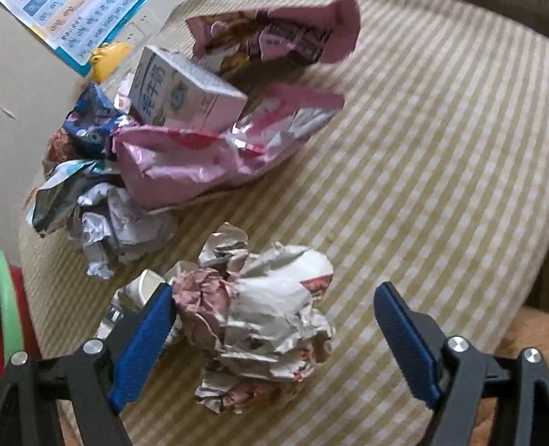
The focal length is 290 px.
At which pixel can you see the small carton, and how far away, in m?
(179, 92), 0.162m
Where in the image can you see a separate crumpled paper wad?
(264, 318)
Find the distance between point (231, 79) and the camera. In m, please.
About 0.224m.
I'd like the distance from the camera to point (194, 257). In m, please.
About 0.178m.
